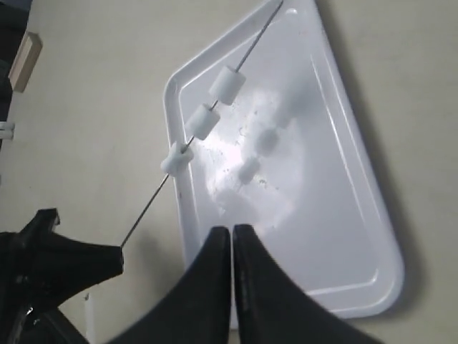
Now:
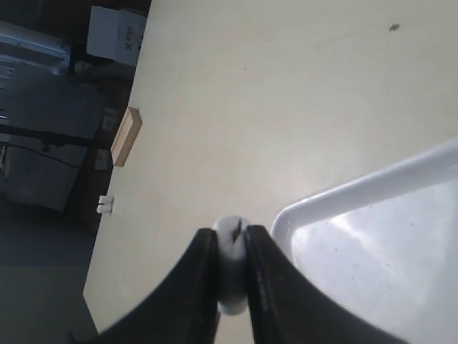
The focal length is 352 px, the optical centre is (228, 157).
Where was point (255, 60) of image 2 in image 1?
out of view
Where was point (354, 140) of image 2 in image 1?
[221, 13]
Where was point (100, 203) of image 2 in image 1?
[1, 128]
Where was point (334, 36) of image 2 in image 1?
out of view
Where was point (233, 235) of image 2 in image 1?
moved
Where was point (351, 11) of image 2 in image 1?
out of view
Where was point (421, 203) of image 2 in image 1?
[258, 41]
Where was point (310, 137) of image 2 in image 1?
[192, 18]
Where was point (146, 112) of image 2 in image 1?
[47, 34]
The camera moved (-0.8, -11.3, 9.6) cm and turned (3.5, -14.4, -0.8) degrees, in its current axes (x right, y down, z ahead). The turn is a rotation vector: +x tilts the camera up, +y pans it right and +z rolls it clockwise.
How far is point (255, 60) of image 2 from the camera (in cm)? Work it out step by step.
Match in image 1: out of view, so can't triangulate
Depth ≈ 39.7 cm
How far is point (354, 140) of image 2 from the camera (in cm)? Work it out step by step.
Match in image 1: (221, 13)
Lens distortion: small
Without the rotation = (221, 13) rotated by (-3.5, 14.4, 0.8) degrees = (312, 35)
Shift in y = 35 - 140 = -105 px
Pixels from centre = 35 - 157 = -122 px
Depth = (focal length * move down - pixels from centre * move ahead) / shift = (352 * (-11.3) - (-122) * 9.6) / (-105) = (-3977.6 - (-1171.2)) / (-105) = -2806.4 / (-105) = 26.7 cm
